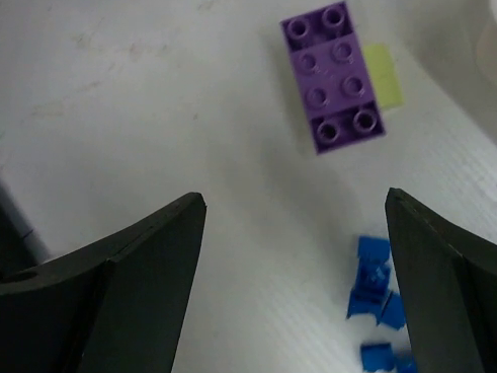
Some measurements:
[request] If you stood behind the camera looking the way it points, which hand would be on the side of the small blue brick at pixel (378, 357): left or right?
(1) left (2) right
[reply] 2
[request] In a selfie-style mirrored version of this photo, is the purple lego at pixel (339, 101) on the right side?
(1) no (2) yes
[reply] 1
